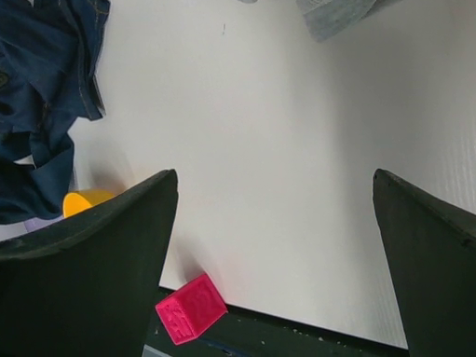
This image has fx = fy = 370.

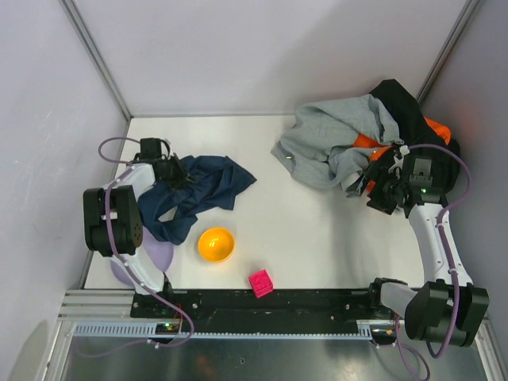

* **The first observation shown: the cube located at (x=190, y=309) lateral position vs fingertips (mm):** left 102
